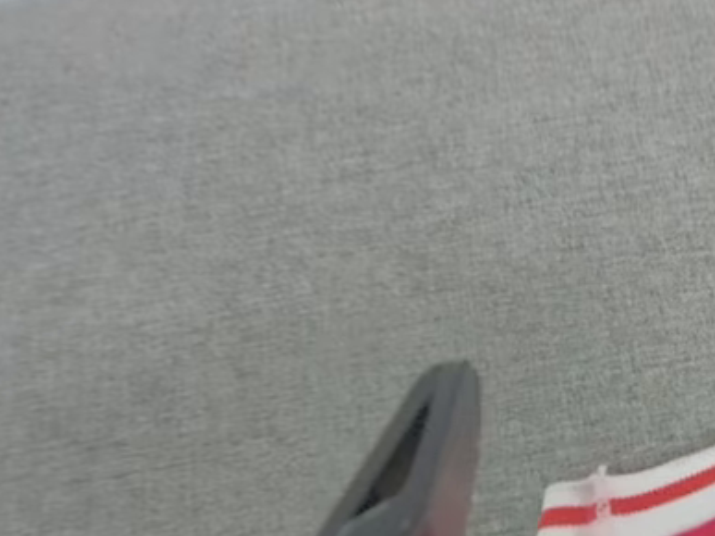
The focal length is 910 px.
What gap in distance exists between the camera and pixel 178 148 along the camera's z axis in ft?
0.87

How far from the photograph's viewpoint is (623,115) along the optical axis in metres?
0.22

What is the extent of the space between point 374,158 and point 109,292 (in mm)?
72

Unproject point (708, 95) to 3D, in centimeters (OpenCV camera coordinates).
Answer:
(8.6, -4.4, 21.7)

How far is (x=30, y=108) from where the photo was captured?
0.29 meters

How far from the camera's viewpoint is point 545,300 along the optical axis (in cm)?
21.0

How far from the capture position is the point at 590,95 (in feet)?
0.75

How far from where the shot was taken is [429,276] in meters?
0.22

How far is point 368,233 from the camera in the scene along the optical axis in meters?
0.23

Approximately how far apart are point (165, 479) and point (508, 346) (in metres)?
0.08

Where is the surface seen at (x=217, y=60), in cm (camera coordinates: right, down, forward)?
(-3.7, -5.7, 27.5)

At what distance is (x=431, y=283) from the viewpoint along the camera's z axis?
22.3cm

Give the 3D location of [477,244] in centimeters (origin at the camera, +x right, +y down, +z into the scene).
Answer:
(2.8, -0.5, 22.3)

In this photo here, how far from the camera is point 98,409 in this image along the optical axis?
0.795 ft
